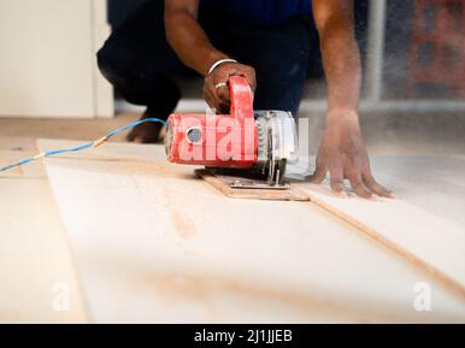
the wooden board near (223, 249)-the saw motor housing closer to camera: the wooden board
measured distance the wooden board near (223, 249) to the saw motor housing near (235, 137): 32 centimetres
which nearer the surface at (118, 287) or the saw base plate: the surface at (118, 287)
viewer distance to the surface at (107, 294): 129 centimetres
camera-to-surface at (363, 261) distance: 143 centimetres
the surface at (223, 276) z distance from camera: 136 centimetres
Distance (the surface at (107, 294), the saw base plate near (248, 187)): 53 centimetres
